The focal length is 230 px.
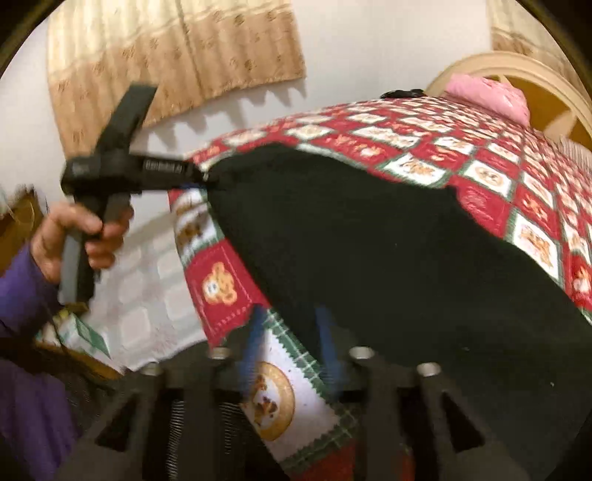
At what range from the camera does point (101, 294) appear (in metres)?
0.980

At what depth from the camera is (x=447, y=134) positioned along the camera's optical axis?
0.329 m

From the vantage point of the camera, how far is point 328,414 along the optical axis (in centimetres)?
8.5

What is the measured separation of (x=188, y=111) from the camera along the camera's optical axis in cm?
100.1

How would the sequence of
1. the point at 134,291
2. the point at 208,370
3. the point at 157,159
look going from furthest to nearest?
the point at 134,291, the point at 157,159, the point at 208,370

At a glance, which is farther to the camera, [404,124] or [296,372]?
[404,124]

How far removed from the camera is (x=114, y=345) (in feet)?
2.445

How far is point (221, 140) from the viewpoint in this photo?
456mm

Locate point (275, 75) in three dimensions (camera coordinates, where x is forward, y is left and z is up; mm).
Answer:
(1058, 79, 1064)

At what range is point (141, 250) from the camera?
3.947 ft

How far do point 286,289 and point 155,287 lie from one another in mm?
1067

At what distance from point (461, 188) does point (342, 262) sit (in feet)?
0.609

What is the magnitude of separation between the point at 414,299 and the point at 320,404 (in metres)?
0.075

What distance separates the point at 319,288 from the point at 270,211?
0.084 metres

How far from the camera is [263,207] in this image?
0.190 m

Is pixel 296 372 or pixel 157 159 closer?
pixel 296 372

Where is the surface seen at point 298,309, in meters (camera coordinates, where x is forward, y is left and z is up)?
(0.125, -0.005, -0.032)

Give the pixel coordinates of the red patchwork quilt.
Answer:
(491, 174)
